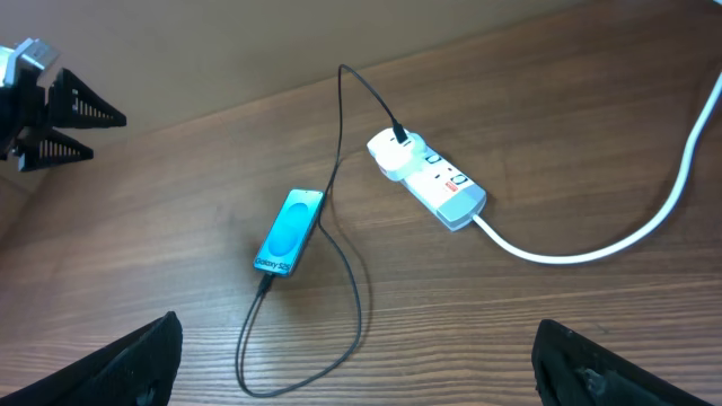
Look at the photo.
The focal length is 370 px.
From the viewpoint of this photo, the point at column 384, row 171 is 53cm away.
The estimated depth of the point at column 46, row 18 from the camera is 68cm.
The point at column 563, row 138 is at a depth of 50cm.
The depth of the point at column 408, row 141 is 51cm.
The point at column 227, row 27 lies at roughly 69cm from the camera.
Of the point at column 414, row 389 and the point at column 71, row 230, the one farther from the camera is the point at column 71, row 230.
